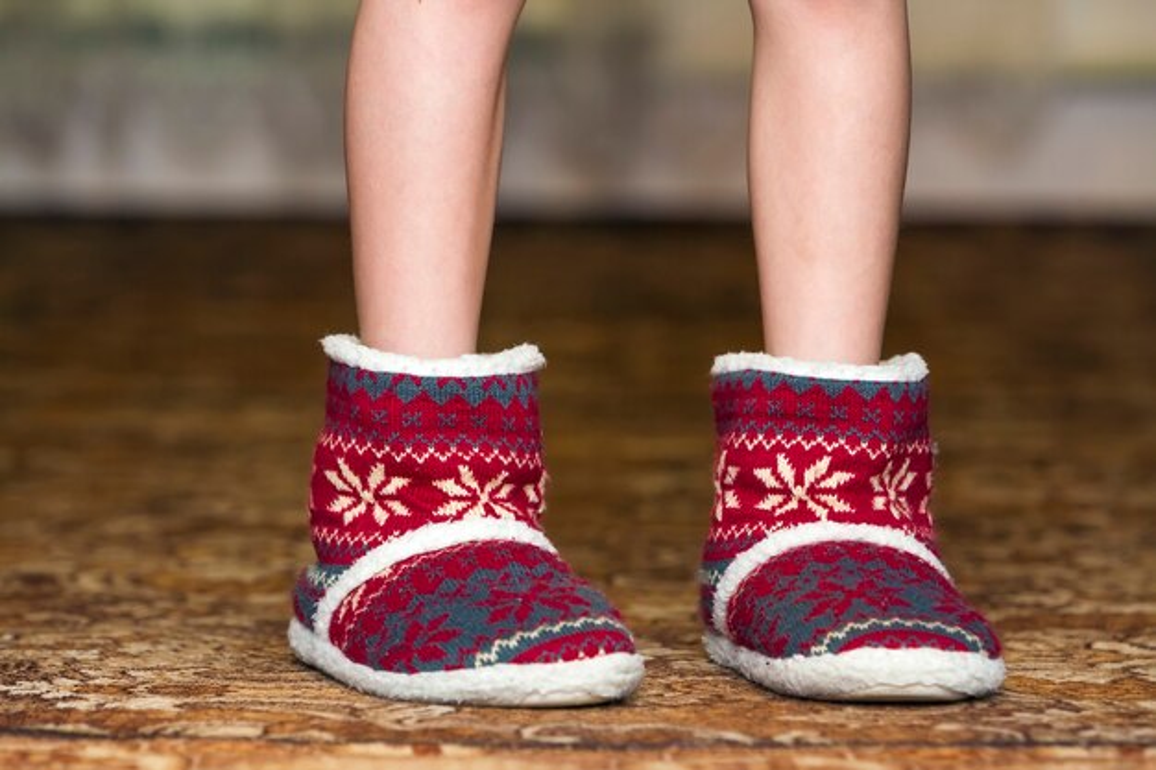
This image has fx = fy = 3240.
Input: What's the z-distance of the white fuzzy cuff at (433, 366) from the camera? Tell me briefly.
Output: Around 1.6 meters.
Input: In this picture, how far from the camera is the red knitted boot at (447, 540)? Tell me briefly.
Output: 1.6 meters.
Input: Let me know the depth of the spot at pixel (469, 495). Tell me briefly.
Output: I'd say 1.6 meters.
Input: how far away is the white fleece trim at (484, 678) from the camera in this shot
Tell me briefly.
Output: The depth is 1.5 meters.
Input: what is distance of the spot at pixel (839, 553) to the camera
Tell me briefly.
Output: I'd estimate 1.6 meters.
